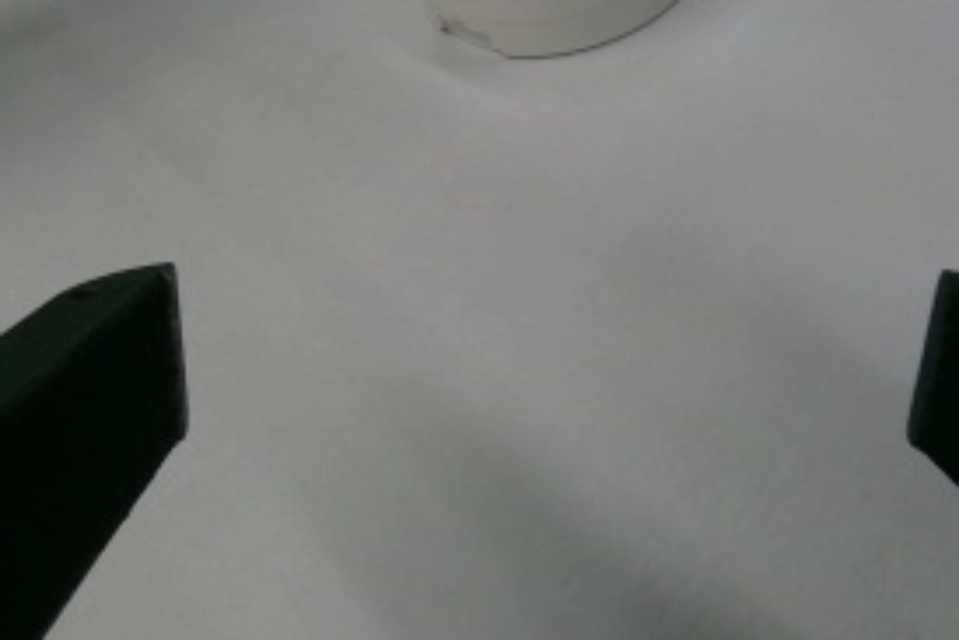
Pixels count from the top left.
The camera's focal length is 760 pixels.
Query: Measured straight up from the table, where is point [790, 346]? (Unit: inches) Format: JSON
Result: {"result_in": 0.0}
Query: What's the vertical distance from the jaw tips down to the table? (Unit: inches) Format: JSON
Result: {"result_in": 2.7}
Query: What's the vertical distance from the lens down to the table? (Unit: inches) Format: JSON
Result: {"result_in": 6.3}
